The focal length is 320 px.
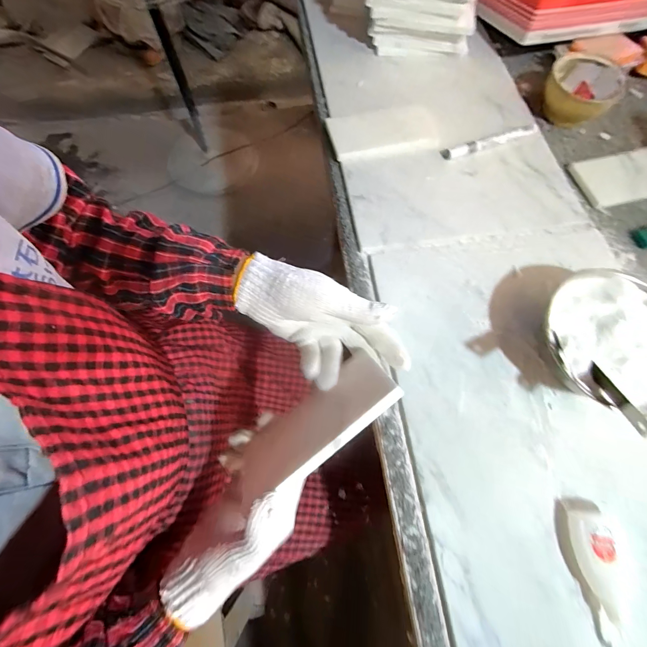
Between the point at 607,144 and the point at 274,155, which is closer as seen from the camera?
the point at 607,144

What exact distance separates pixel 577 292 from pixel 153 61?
2324 mm

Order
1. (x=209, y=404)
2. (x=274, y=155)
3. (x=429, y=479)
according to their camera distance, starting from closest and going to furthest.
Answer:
(x=429, y=479) < (x=209, y=404) < (x=274, y=155)

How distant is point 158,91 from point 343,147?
2.108 metres

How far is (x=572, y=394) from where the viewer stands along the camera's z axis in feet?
1.110

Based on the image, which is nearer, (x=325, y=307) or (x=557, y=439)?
(x=325, y=307)

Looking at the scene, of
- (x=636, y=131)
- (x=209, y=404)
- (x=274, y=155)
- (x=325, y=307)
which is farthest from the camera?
(x=274, y=155)

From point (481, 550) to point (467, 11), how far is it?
68.5 centimetres

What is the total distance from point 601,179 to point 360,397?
1.637 feet

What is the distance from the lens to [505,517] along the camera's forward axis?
0.302 meters

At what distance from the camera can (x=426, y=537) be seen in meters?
0.300

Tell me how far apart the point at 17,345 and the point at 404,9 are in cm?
62.7

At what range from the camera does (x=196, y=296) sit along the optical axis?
28.0 centimetres

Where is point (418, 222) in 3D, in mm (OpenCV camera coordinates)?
(124, -132, 415)

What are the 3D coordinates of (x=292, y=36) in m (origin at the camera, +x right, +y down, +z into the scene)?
(-0.165, -1.552, 1.714)

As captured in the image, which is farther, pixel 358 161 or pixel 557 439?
pixel 358 161

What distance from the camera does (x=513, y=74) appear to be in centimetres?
52.0

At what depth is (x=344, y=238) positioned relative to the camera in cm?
41.9

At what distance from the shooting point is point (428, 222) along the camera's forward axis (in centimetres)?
41.5

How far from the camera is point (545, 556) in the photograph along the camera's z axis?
290 millimetres

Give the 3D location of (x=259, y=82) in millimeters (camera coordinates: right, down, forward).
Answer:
(-360, -1357, 1787)

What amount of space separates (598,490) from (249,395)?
0.395 metres

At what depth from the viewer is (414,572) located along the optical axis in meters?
0.296
